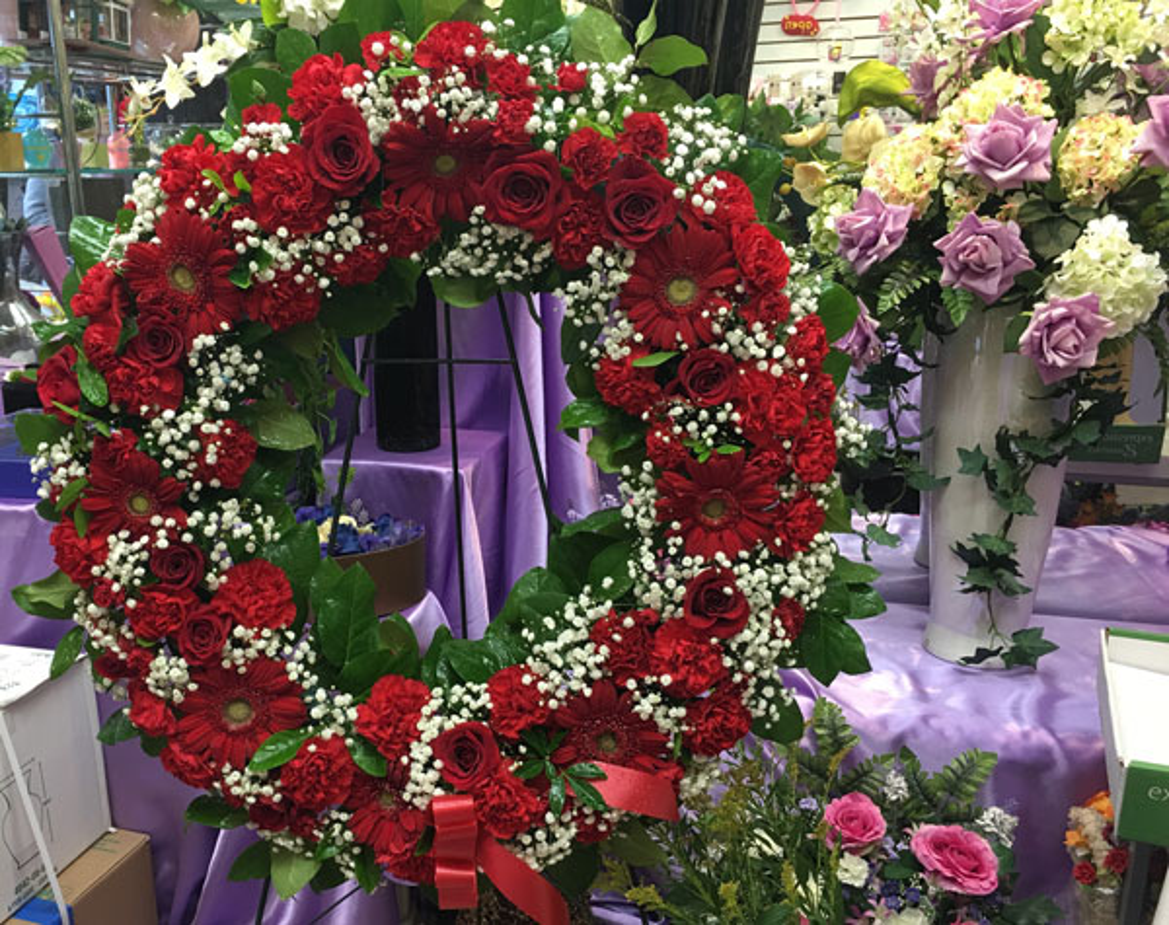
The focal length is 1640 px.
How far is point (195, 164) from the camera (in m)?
1.22
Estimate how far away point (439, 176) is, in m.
1.23
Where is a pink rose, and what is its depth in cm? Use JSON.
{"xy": [957, 859], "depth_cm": 130.8}
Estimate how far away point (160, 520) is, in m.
1.23
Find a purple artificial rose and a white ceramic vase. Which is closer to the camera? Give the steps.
Purple artificial rose: pixel (982, 258), depth ~ 136.2 cm
White ceramic vase: pixel (969, 499), depth ~ 150.3 cm
Depths: 136.2 < 150.3
Answer: purple artificial rose
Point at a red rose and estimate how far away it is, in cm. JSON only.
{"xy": [339, 150], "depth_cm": 119.2}
